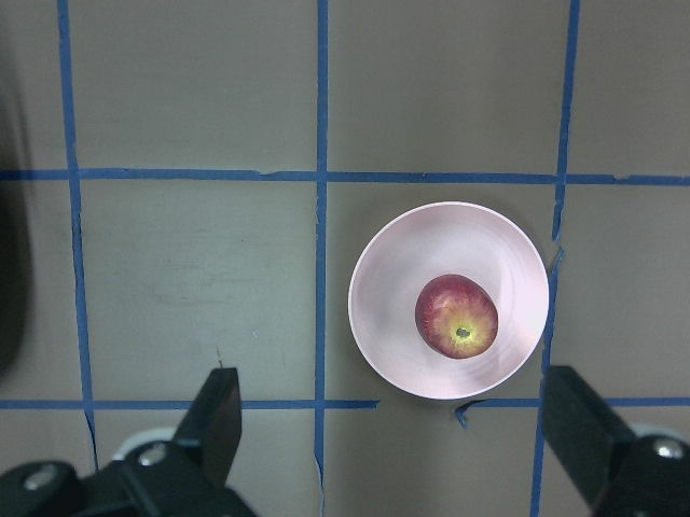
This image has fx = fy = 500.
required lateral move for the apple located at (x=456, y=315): Right
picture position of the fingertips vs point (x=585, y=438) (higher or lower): Higher
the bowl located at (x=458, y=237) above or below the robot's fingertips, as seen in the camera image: Above
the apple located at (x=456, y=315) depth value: 0.44 meters
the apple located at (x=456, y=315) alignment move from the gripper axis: 0.07 meters right, 0.07 meters down
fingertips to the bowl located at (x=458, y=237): 0.36 meters
